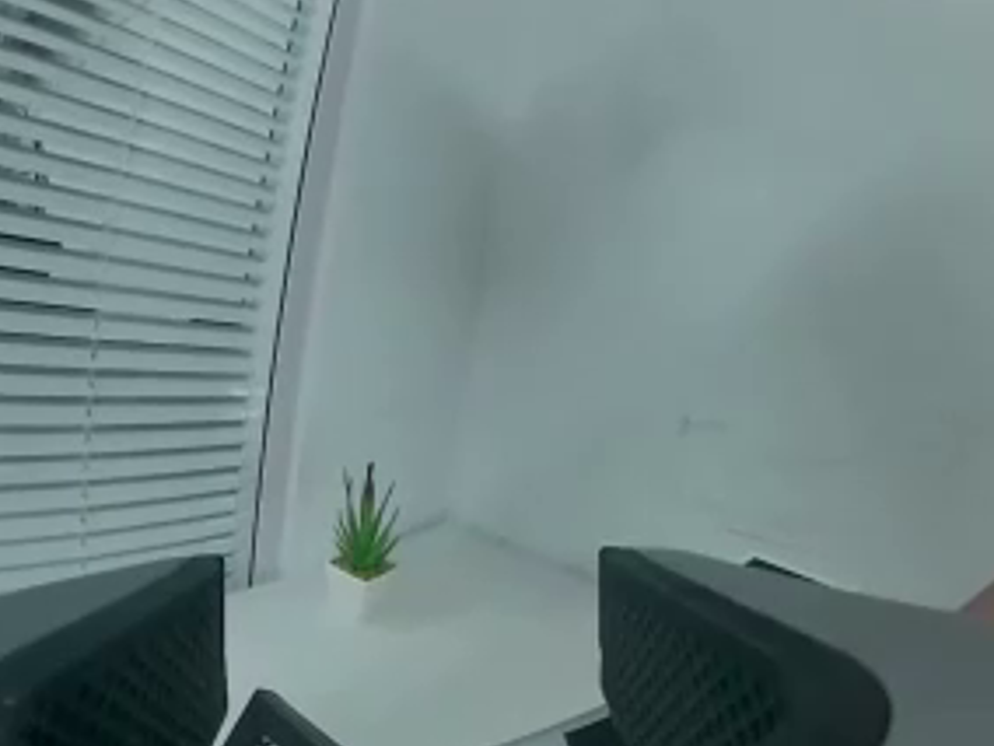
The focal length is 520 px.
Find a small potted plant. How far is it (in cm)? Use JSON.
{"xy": [362, 555], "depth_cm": 45.9}
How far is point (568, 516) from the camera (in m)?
0.604
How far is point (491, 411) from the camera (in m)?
0.683
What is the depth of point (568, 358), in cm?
62.7
